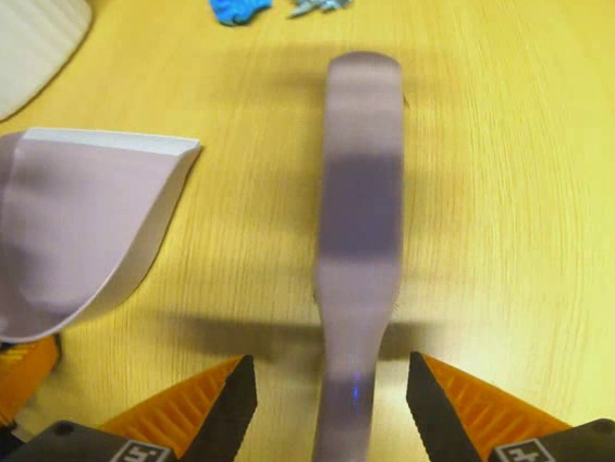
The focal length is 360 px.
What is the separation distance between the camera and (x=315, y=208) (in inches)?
7.65

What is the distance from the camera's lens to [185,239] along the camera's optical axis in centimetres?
19.9

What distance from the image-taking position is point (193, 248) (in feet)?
0.648

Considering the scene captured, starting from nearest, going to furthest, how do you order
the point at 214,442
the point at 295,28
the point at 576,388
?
1. the point at 214,442
2. the point at 576,388
3. the point at 295,28

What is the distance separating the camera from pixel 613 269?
0.527 feet

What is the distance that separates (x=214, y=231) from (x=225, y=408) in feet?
0.387

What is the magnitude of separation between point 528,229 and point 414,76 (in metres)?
0.130

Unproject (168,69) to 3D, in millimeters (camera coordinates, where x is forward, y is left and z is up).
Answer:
(223, 107, 138)

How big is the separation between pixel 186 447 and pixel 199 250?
135 mm

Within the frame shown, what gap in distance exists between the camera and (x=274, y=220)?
19.6 centimetres

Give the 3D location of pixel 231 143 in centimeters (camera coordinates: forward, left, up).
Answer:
(20.7, 4.8, 6.2)

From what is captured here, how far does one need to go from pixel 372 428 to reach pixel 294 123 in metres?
0.210

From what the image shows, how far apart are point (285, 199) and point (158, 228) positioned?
77 mm

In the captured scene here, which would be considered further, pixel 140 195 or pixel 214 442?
pixel 140 195

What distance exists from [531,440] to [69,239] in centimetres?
27.5

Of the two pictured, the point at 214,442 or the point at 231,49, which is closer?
the point at 214,442

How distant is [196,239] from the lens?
0.198m

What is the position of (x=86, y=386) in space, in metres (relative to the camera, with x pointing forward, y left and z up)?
(0.186, 0.158, -0.123)

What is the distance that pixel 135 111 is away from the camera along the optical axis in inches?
8.57

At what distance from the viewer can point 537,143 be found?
0.183 m

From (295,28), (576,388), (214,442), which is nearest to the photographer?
(214,442)

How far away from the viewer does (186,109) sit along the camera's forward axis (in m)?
0.215
